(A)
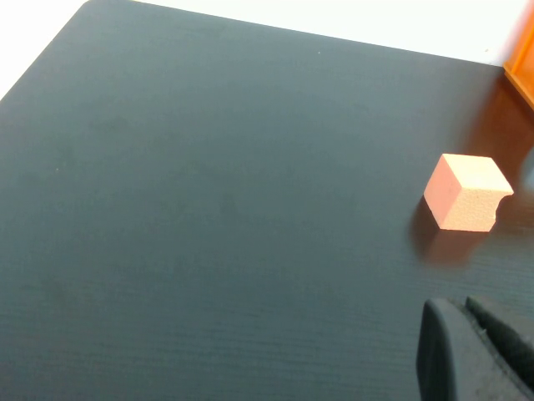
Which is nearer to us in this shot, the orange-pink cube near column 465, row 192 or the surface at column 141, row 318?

The surface at column 141, row 318.

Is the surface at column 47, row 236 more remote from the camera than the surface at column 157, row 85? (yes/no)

No.

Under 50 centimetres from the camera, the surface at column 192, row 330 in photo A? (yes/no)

Yes.

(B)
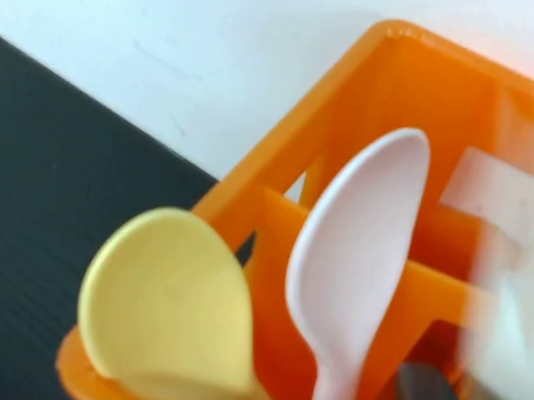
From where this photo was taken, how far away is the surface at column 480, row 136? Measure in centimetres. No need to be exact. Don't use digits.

Twenty-two centimetres.

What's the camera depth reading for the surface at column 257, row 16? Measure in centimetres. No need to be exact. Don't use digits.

Twenty-seven centimetres.

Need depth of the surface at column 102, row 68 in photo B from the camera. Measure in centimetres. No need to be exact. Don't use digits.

Thirty-five centimetres.

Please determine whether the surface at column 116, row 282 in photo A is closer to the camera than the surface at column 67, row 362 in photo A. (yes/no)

No.

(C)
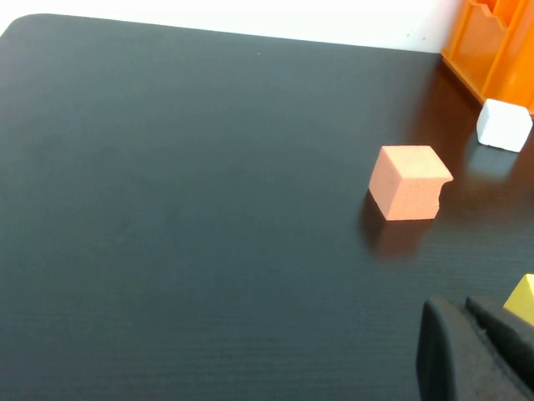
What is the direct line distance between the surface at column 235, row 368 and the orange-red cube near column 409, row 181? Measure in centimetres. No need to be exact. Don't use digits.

Sixteen centimetres.

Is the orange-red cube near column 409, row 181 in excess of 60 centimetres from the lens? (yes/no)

No.

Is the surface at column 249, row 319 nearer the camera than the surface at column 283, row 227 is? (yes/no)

Yes.

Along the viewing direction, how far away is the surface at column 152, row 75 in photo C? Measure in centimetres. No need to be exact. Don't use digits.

Forty-six centimetres.

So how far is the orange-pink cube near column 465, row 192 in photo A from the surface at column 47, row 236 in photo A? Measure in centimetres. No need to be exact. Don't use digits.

Twenty-five centimetres.

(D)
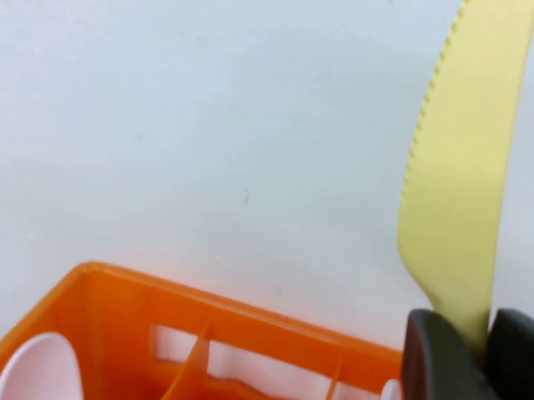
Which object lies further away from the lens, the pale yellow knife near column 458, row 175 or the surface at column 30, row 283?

The surface at column 30, row 283.

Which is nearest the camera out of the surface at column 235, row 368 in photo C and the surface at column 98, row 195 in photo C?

The surface at column 235, row 368 in photo C.

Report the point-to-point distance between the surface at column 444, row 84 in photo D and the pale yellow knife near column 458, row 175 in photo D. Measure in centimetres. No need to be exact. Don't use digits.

Two centimetres.

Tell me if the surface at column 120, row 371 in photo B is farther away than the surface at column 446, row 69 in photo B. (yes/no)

No.

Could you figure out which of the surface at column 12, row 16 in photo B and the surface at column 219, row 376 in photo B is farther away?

The surface at column 12, row 16 in photo B.

